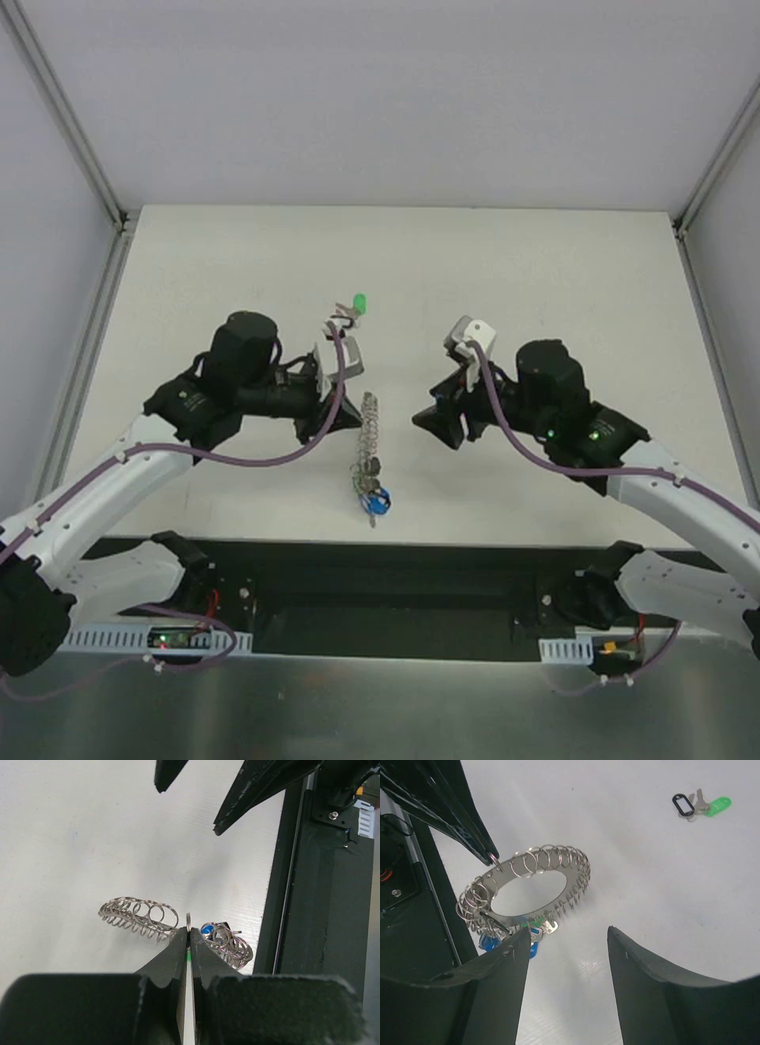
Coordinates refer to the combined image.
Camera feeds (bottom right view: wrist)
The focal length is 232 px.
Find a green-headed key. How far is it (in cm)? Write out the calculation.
Position in the image: (718, 804)
Edges: (703, 813), (730, 799)
Size in pixels = √((730 - 703)² + (813 - 799)²) = 30 px
Real size ≈ 4.9 cm
Depth = focal length × real size / size in pixels = 232 × 4.9 / 30 = 37.9 cm
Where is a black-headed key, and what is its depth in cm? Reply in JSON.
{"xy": [684, 804], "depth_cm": 38.3}
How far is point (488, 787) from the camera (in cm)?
45.7
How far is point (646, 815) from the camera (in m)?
0.387
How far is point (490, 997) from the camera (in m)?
0.076
